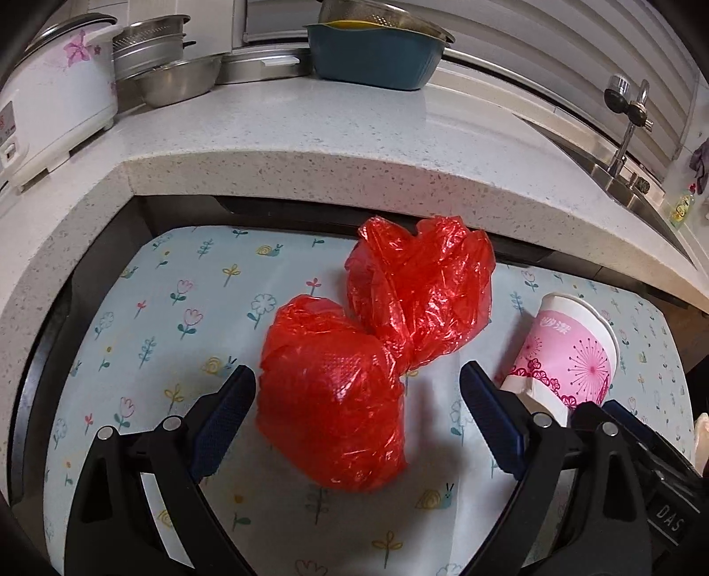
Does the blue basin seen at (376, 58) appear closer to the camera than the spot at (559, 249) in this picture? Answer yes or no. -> no
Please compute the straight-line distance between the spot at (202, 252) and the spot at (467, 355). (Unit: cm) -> ~21.1 cm
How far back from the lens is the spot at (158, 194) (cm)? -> ~18.1 cm
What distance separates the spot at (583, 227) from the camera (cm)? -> ~17.1 cm
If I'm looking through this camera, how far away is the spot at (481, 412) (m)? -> ~0.088 m
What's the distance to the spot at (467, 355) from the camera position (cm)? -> ~15.6 cm
